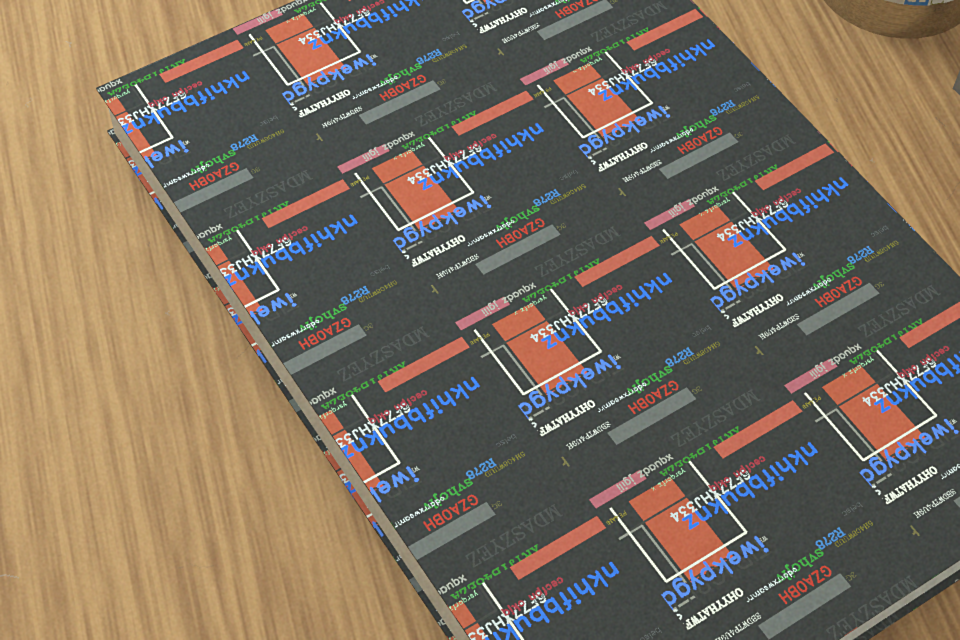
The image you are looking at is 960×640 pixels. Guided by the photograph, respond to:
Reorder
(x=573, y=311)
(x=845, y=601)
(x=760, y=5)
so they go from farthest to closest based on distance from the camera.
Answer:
(x=760, y=5) → (x=573, y=311) → (x=845, y=601)

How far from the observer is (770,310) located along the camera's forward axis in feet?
1.448

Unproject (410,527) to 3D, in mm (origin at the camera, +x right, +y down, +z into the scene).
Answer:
(-17, 51, 404)

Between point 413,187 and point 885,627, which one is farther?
point 413,187

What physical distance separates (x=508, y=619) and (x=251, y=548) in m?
0.073

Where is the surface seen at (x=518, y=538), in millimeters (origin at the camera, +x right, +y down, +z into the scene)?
(9, 53, 403)

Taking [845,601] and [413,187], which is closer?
[845,601]

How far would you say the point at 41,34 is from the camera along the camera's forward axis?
517mm

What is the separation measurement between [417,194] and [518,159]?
3.1cm

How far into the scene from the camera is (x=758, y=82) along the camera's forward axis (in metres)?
0.486

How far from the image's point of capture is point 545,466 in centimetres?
41.4

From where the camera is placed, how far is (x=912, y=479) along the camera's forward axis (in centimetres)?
41.4

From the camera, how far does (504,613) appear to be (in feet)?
1.286

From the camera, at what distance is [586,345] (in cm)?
43.4

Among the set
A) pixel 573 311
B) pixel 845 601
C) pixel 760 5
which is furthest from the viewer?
pixel 760 5

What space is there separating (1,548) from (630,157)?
0.661 feet

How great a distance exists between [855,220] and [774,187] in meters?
0.024

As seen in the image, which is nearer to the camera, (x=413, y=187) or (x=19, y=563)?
(x=19, y=563)

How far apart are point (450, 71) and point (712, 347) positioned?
0.118 m

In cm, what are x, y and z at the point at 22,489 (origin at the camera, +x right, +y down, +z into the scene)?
(-11.9, 4.4, 43.0)

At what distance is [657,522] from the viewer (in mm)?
406

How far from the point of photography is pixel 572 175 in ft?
1.526

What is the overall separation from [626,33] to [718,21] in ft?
0.150
